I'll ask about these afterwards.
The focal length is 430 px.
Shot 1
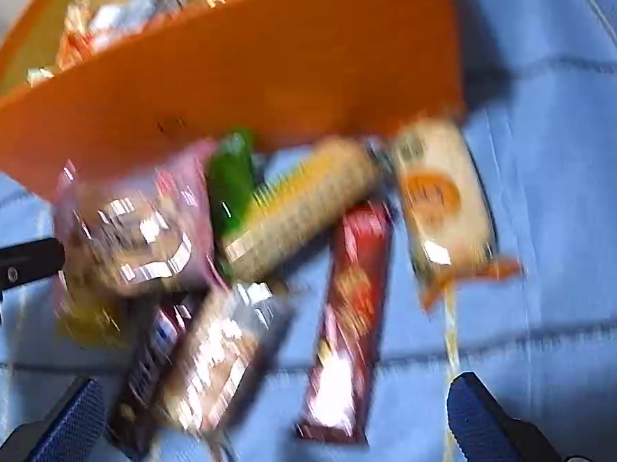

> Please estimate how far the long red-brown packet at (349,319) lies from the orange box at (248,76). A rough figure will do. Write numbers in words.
Thirteen centimetres
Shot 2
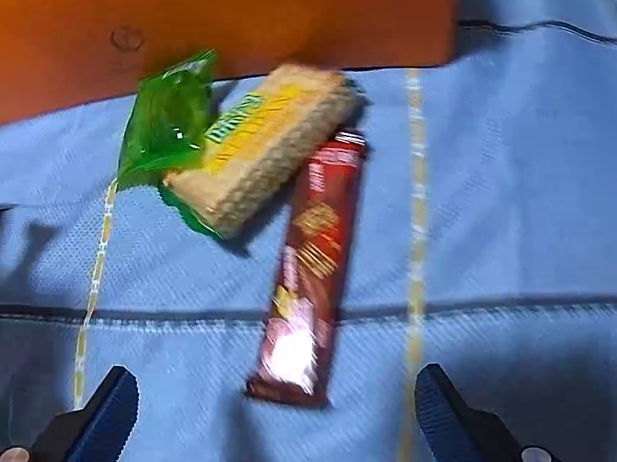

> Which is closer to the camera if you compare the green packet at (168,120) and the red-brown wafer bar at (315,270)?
The red-brown wafer bar
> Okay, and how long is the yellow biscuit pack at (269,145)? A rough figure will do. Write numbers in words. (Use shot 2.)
Nine centimetres
